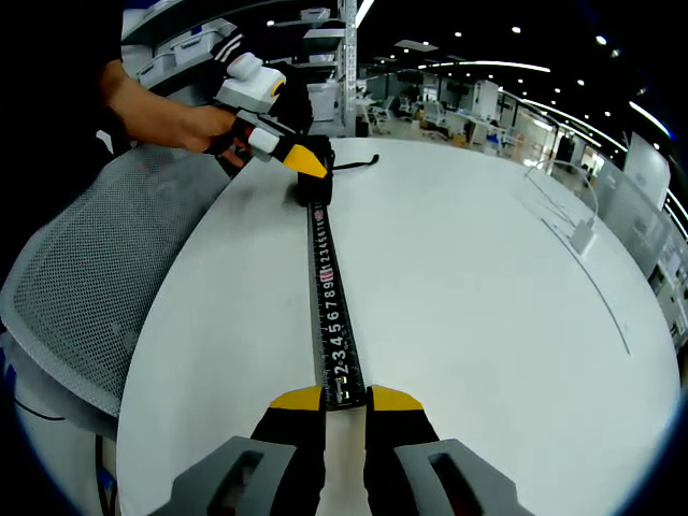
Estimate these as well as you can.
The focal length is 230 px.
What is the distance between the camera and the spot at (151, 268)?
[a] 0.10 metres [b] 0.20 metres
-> b
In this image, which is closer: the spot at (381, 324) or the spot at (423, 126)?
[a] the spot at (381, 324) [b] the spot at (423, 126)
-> a
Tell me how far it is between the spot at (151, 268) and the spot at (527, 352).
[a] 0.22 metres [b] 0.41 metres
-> b
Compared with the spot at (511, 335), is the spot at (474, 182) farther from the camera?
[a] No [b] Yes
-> b
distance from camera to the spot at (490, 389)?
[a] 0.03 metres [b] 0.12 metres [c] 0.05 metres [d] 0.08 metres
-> b
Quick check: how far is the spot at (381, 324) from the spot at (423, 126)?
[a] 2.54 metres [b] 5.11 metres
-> b
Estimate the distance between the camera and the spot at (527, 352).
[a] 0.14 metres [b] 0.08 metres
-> a
